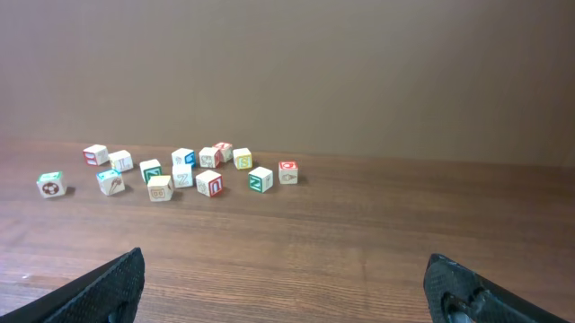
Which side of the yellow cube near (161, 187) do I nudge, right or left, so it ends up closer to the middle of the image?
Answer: Left
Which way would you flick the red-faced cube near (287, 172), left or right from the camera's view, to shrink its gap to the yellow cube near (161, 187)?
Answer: Left
